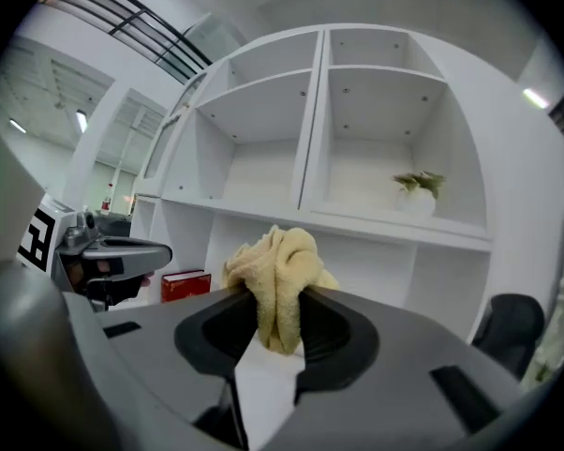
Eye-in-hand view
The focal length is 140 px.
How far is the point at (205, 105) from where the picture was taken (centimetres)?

It's about 32.6 centimetres away.

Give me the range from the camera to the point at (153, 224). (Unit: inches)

Maybe 12.5 inches.

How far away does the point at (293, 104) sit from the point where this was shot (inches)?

Depth: 11.8 inches.

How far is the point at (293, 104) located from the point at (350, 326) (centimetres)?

Approximately 44.2 centimetres.

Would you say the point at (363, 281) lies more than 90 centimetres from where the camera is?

no

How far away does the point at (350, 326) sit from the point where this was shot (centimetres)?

Looks like 5.1 centimetres.

